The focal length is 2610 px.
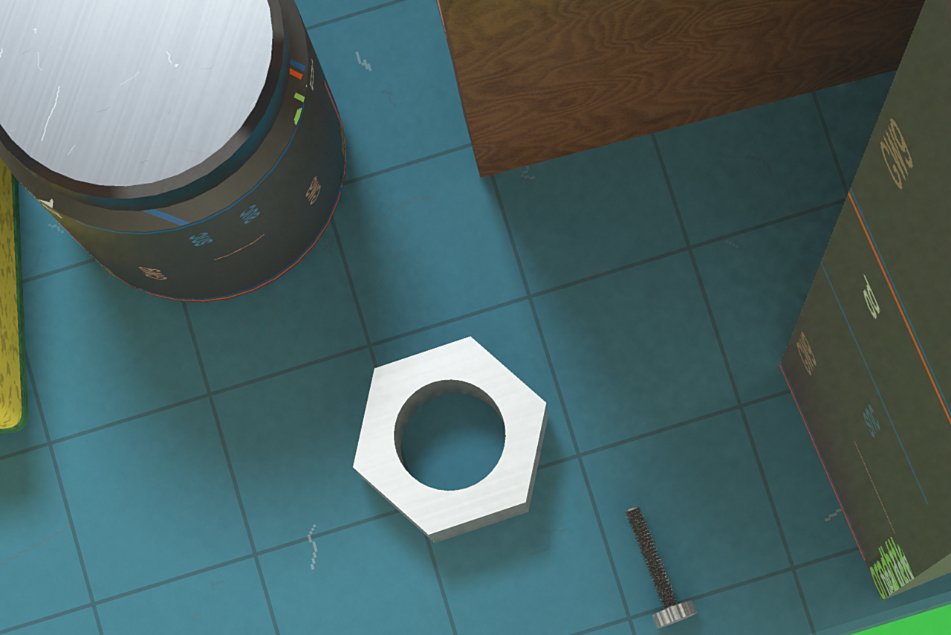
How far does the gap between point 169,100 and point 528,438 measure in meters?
0.119

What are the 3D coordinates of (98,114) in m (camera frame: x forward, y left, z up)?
(0.503, 0.072, 0.039)

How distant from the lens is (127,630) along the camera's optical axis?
0.587 metres

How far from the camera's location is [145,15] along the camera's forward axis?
506mm

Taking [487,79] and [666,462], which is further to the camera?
[666,462]

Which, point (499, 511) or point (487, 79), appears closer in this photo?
point (487, 79)

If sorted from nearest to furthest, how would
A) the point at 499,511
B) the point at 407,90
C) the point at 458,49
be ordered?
the point at 458,49
the point at 499,511
the point at 407,90

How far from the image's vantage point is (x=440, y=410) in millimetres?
593

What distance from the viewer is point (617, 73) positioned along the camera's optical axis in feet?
1.782

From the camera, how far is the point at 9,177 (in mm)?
597

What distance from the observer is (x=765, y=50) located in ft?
1.821

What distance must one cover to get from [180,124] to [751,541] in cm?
16.8

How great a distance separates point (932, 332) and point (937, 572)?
15.9 cm

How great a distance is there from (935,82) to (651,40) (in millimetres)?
200

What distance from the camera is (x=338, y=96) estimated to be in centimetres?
60.7

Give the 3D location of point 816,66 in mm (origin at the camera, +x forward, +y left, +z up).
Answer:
(579, -76, 56)

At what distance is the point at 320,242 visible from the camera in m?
0.601
